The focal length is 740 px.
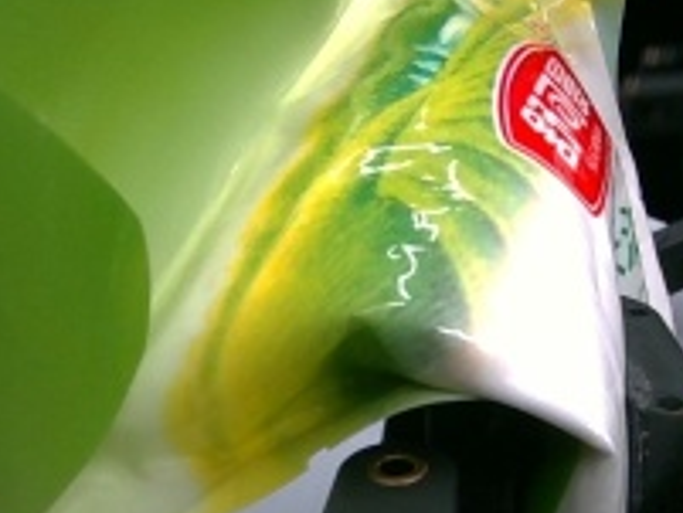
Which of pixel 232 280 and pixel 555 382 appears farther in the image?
pixel 232 280

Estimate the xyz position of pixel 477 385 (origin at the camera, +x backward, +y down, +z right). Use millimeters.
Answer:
(-73, 13, 14)

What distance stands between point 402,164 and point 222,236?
0.024 metres

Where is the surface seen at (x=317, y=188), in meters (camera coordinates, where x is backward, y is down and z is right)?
(-0.093, -0.008, -0.002)

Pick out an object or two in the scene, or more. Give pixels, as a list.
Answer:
- film (317, 219)

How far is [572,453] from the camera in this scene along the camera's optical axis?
0.237 feet

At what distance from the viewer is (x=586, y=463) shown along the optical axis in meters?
0.071

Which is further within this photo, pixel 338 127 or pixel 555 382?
pixel 338 127

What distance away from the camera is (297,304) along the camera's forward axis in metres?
0.086

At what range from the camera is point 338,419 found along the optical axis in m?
0.087

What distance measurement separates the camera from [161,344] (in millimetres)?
96

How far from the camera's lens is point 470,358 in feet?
0.241

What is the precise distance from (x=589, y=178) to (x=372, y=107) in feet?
0.102

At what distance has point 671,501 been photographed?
0.072 meters

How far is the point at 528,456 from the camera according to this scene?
0.079 meters

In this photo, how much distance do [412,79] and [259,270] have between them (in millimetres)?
34
